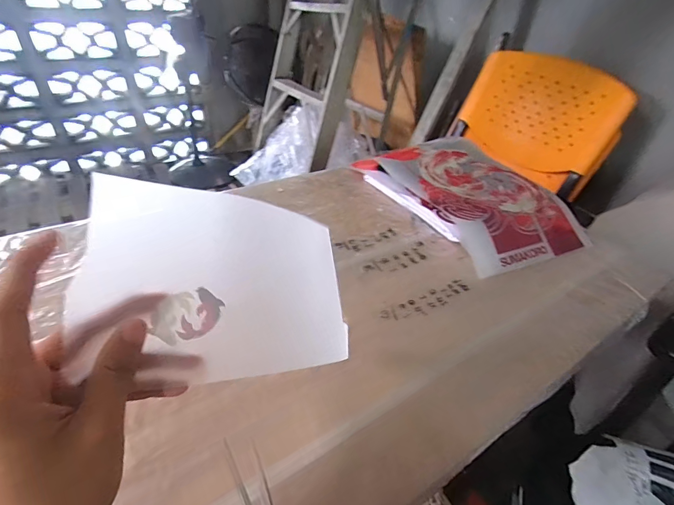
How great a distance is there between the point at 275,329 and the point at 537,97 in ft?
4.145

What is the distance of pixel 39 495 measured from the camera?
0.522 feet

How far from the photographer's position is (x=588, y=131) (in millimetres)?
1047

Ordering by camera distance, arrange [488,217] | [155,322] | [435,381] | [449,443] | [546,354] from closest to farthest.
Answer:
[155,322]
[449,443]
[435,381]
[546,354]
[488,217]

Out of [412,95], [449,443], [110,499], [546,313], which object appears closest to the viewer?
[110,499]

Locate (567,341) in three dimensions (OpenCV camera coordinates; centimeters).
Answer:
(29.3, 11.3, 46.0)

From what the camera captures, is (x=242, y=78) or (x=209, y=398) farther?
(x=242, y=78)

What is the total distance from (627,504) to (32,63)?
933 mm

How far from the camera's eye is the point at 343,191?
2.336ft

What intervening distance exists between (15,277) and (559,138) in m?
1.312

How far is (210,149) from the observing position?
2435mm

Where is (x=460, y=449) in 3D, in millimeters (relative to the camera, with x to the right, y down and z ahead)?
(117, 187, 343)

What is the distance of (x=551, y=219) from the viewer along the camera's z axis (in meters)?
0.627

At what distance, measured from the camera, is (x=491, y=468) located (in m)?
1.007

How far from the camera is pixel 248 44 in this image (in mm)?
2072

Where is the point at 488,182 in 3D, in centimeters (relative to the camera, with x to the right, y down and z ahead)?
(29.3, -13.6, 70.2)

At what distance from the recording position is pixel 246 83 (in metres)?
2.157

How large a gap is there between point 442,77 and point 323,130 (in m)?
0.468

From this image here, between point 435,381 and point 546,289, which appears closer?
point 435,381

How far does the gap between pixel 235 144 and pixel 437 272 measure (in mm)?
2230

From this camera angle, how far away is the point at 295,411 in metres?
0.353

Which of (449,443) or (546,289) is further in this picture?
(546,289)

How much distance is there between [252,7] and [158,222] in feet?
7.327
